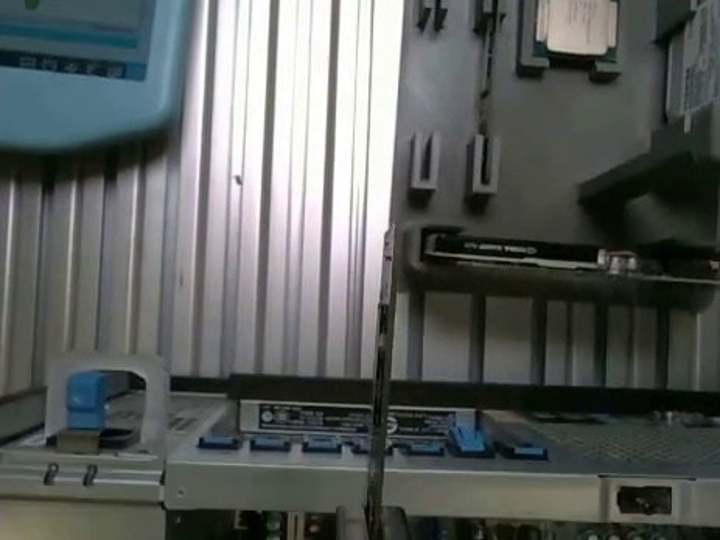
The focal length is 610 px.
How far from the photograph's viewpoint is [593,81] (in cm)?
40.1

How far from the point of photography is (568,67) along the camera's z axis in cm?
40.0

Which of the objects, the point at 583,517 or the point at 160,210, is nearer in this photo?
the point at 583,517

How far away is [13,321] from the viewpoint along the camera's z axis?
374 mm

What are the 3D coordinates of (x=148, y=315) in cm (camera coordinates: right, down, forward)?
(-13.5, 2.9, 38.1)

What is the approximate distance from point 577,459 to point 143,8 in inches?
13.33

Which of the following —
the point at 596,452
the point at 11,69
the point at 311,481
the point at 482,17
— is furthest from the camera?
the point at 482,17

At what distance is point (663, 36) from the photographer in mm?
399

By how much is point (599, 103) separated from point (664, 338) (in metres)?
0.157

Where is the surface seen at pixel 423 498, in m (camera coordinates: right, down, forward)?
(0.023, 0.082, 0.216)

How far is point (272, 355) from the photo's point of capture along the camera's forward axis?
1.261 feet

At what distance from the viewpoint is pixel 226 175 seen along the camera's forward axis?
392 millimetres

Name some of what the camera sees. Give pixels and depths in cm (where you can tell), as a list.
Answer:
- ram [378,382]
- parts holder [526,224]: 39.1 cm

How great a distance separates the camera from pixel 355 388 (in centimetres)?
37.3

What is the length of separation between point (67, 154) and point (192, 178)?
0.082m

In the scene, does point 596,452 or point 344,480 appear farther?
point 596,452

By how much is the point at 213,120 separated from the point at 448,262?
0.602 ft

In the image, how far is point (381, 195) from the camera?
39.5 centimetres
